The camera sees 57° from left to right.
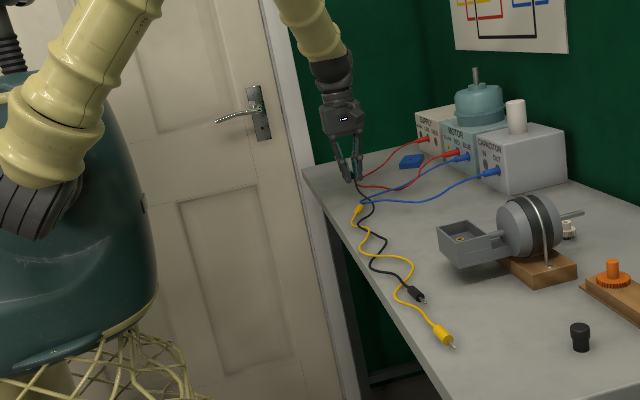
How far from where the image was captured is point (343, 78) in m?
1.163

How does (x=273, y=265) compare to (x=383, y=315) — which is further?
(x=383, y=315)

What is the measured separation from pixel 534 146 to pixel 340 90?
1.252ft

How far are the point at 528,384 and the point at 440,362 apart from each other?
96mm

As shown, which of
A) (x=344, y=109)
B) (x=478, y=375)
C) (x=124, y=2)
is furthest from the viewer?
(x=344, y=109)

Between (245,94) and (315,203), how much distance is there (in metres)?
0.361

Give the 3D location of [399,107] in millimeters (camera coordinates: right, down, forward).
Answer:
(239, -278, 1770)

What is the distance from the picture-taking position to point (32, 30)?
57.44 inches

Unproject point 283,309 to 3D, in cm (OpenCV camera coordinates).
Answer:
(-11.0, 33.0, 177.4)

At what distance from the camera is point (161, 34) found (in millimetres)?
1511

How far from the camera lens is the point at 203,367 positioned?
176.7cm

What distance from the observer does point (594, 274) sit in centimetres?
75.1

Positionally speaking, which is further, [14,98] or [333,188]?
[333,188]

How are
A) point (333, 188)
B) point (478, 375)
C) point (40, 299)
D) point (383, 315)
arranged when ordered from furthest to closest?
point (383, 315) → point (333, 188) → point (40, 299) → point (478, 375)

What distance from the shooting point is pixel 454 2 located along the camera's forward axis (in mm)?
1438

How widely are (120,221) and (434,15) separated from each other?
101.6 centimetres

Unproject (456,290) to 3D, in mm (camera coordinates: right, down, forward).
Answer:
(181, 120, 782)

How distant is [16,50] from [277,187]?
0.785 metres

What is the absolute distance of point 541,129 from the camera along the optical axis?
3.618 ft

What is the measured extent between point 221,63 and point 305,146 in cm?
31.5

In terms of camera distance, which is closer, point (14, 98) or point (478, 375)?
point (478, 375)

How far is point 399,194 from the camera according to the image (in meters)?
1.223

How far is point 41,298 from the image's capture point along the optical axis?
98.8 cm
